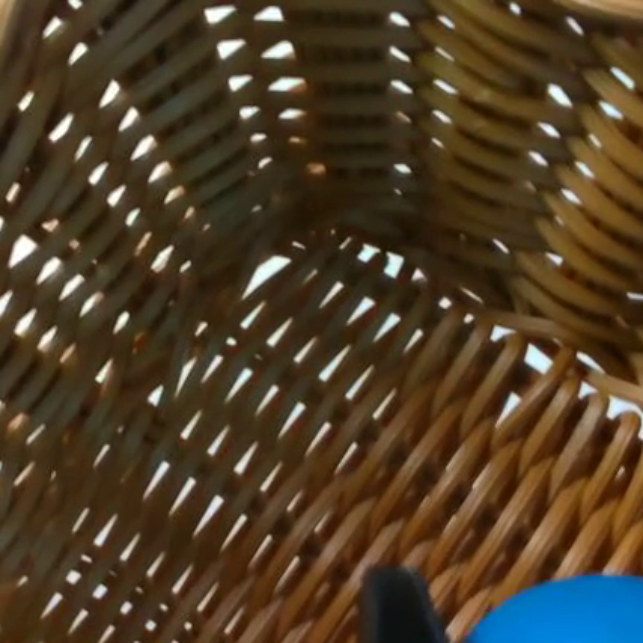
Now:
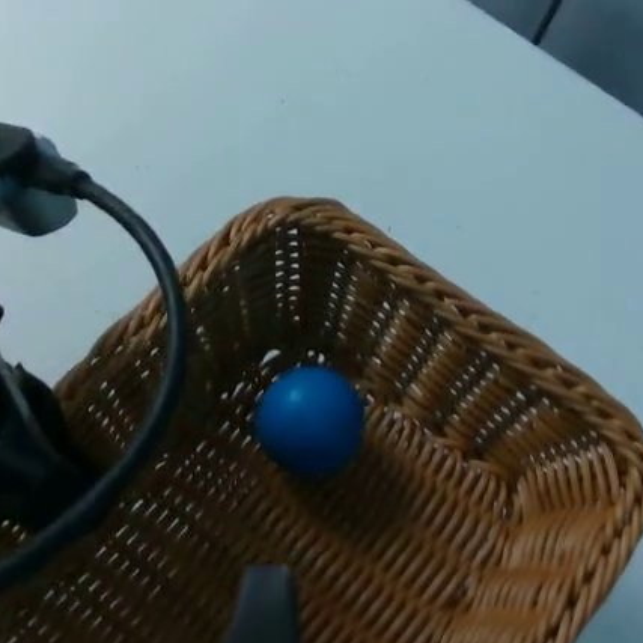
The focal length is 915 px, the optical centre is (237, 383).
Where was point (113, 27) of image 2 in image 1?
out of view
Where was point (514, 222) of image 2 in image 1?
out of view
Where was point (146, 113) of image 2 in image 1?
out of view
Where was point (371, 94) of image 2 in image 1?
out of view
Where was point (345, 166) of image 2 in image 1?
out of view
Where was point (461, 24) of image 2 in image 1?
out of view
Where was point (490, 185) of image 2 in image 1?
out of view
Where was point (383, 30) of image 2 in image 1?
out of view
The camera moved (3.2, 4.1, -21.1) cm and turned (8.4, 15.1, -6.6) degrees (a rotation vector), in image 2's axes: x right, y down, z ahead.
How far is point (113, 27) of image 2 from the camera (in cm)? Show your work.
Match in image 1: out of view, so can't triangulate
Estimated depth: about 54.1 cm
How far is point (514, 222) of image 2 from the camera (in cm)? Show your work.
Match in image 1: out of view, so can't triangulate
Estimated depth: about 52.1 cm
